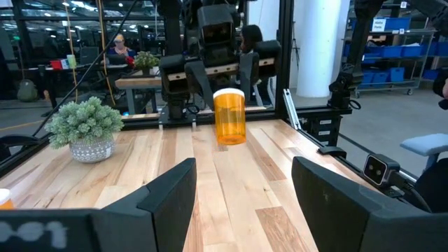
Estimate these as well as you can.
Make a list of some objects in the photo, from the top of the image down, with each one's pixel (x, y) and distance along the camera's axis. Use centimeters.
- blue storage bin: [392, 24]; 402.7 cm
- metal shelving rack: [425, 33]; 413.6 cm
- blue storage bin: [433, 47]; 424.2 cm
- blue storage bin: [378, 50]; 421.7 cm
- blue storage bin: [407, 51]; 425.7 cm
- blue storage bin: [388, 52]; 423.6 cm
- potted green plant: [144, 61]; 225.2 cm
- blue storage bin: [396, 74]; 441.1 cm
- blue storage bin: [379, 78]; 439.9 cm
- wooden desk: [128, 85]; 192.3 cm
- green backpack: [27, 92]; 419.5 cm
- potted green plant: [88, 127]; 47.9 cm
- wooden desk: [246, 200]; 39.2 cm

